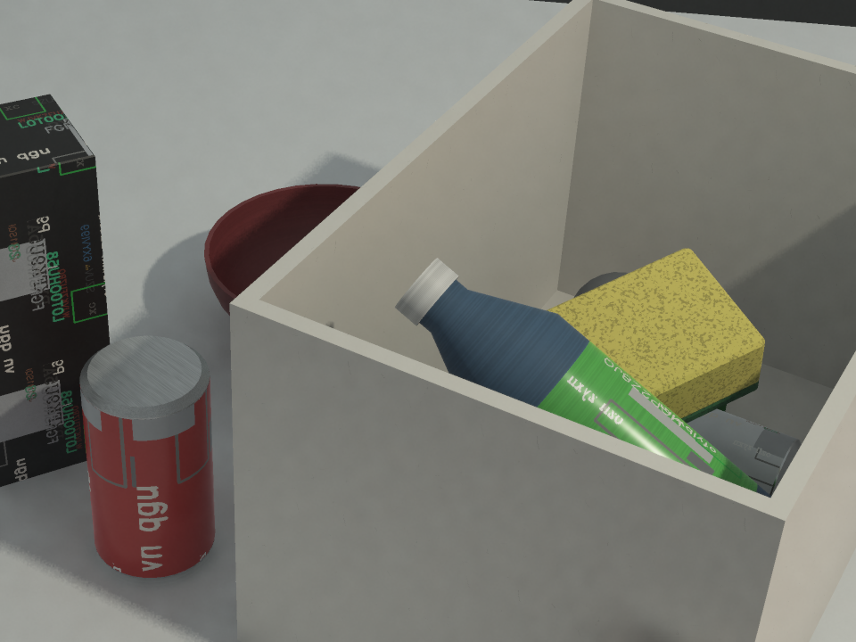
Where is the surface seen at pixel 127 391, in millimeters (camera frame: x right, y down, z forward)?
(-152, 36, 845)

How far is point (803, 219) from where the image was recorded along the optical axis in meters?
1.014

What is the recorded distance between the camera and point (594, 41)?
3.352ft

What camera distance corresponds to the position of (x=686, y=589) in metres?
0.699

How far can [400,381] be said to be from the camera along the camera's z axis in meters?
0.718

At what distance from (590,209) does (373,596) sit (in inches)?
14.75

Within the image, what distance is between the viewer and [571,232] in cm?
110.6

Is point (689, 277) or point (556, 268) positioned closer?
point (689, 277)

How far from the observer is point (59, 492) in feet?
3.149

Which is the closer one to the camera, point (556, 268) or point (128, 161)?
point (556, 268)

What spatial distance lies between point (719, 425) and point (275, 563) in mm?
277

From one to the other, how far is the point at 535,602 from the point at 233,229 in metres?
0.434

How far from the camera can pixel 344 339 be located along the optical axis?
730 mm

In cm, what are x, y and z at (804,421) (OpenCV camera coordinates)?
(23.4, 6.2, 104.1)

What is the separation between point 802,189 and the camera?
100.4cm

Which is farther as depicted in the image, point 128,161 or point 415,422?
point 128,161

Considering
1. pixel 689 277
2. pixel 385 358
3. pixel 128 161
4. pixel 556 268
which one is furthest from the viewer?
pixel 128 161

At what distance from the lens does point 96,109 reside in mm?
1301

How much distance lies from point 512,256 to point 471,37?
1.455 feet

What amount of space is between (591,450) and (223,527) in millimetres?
324

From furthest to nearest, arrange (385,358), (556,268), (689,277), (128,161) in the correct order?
(128,161), (556,268), (689,277), (385,358)

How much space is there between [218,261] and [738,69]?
34.9 cm

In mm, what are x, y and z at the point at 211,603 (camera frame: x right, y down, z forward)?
(-116, 151, 899)
